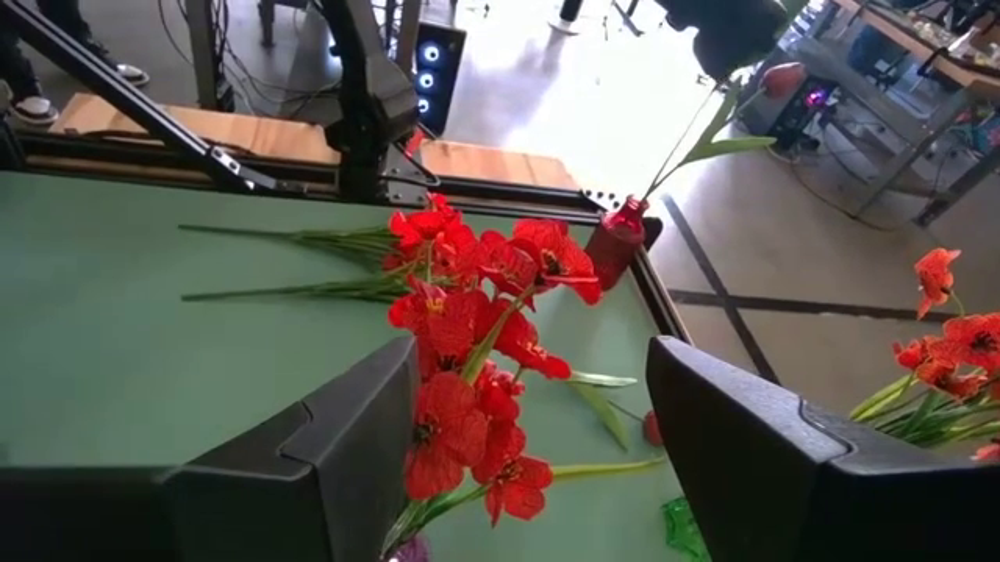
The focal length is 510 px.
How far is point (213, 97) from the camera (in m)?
1.56
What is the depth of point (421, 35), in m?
2.01
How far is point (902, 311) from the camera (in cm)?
240.4
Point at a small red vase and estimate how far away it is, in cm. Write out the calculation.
Location: (616, 239)
Endpoints: (597, 228), (635, 252)
Apparent size = sqrt((635 - 597)^2 + (252 - 228)^2) = 45 px
Physical size: about 5.6 cm
Depth = focal length * physical size / apparent size = 510 * 5.6 / 45 = 63.5 cm
